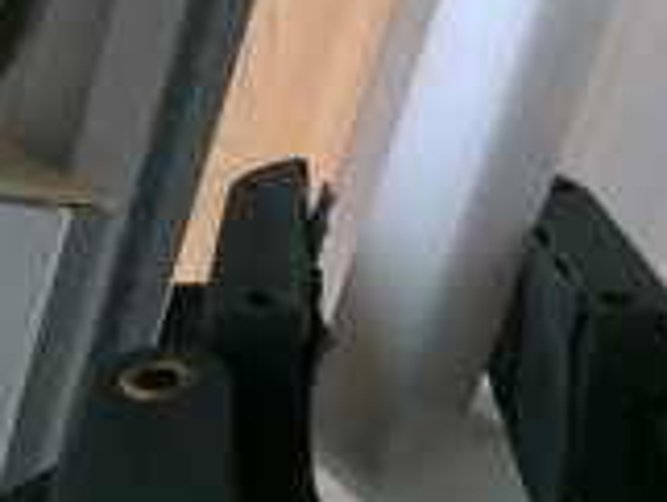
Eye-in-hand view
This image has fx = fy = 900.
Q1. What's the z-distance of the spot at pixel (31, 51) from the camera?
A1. 176.7 cm

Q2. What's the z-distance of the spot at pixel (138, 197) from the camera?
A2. 150.7 cm

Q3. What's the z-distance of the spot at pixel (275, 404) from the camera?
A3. 8.6 cm

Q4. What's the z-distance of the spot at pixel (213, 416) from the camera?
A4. 7.4 cm

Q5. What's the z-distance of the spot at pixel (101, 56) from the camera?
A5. 160.9 cm

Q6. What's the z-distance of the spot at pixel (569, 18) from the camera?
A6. 9.1 cm

